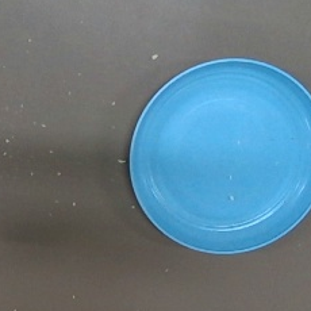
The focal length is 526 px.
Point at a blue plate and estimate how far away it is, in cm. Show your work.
Location: (230, 156)
Endpoints: (157, 227), (300, 84)
Span in pixels = √((300 - 157)² + (227 - 84)²) = 202 px
Real span ≈ 19.9 cm
Distance from the camera = focal length · real span / span in pixels = 526 · 19.9 / 202 = 51.8 cm
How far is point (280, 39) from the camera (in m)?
0.515
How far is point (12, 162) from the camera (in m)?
0.546
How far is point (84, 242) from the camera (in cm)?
56.6
